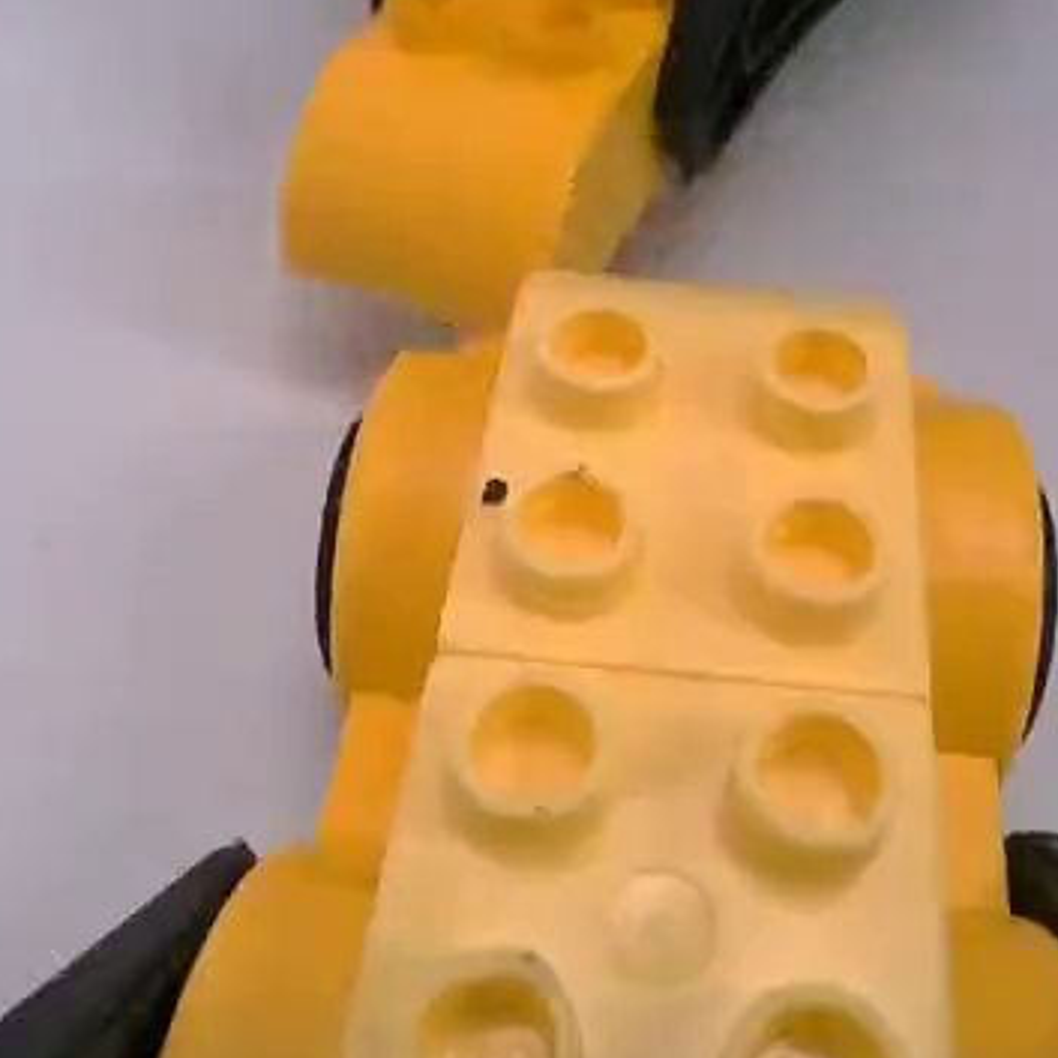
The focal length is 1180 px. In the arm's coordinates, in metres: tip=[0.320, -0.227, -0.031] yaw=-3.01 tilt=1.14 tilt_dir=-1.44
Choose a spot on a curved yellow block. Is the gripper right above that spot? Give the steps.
Curved yellow block: pixel (472, 139)
Spot straight below the gripper: (634, 906)
Offset right in the picture ≈ -0.016 m
Offset up in the picture ≈ 0.069 m
Picture right, in the arm's axes = (cos(yaw), sin(yaw)) = (cos(-3.01), sin(-3.01)) = (-0.991, -0.131)
Picture up, in the arm's axes = (-sin(yaw), cos(yaw)) = (0.131, -0.991)
Move = offset right × picture right + offset up × picture up = -0.016 × (-0.991, -0.131) + 0.069 × (0.131, -0.991) = (0.025, -0.066) m
Goal = tip + move = (0.320, -0.227) + (0.025, -0.066) = (0.345, -0.293) m
Length of the move = √(0.025² + (-0.066)²) = 0.071 m
Lined up (within 0.02 m)? 0.071 ≥ 0.02, so no
